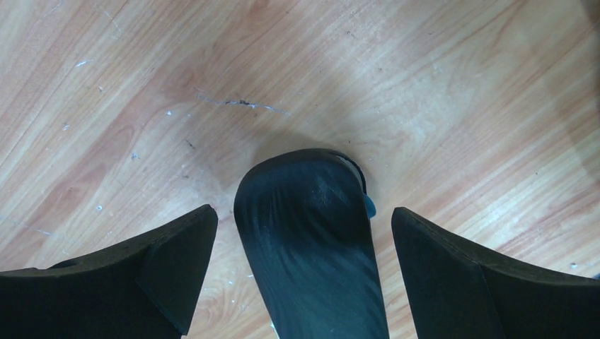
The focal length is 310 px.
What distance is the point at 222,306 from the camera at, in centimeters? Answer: Approx. 19.8 centimeters
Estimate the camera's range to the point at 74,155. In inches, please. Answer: Approx. 5.9 inches
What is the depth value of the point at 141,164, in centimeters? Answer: Approx. 15.3 centimeters
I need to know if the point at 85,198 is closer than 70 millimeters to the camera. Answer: No
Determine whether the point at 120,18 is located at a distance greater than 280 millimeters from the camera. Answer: No
